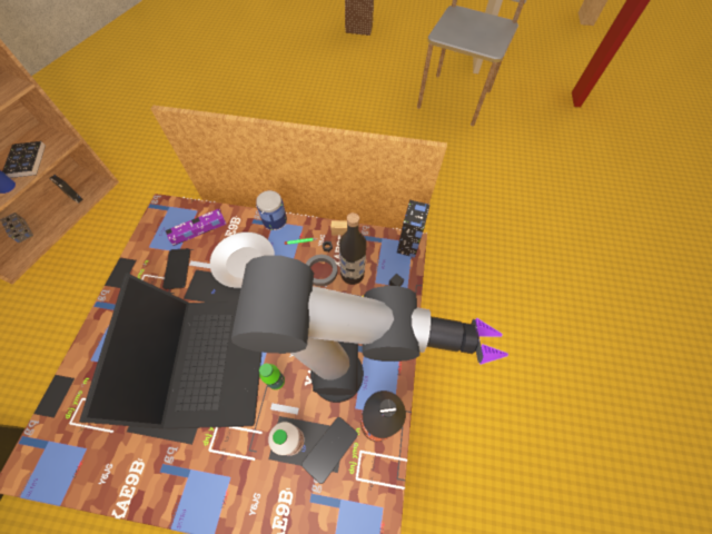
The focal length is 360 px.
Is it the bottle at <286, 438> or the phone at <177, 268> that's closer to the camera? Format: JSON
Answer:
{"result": "bottle"}
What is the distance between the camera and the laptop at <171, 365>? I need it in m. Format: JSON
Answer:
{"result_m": 0.98}
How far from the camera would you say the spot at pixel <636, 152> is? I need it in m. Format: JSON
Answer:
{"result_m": 2.29}
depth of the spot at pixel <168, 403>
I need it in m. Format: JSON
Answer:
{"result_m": 0.95}
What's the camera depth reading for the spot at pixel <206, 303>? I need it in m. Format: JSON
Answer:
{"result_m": 1.08}
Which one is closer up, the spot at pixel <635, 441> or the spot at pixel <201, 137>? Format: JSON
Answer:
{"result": "spot at pixel <201, 137>"}
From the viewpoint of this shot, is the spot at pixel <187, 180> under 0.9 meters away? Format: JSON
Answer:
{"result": false}
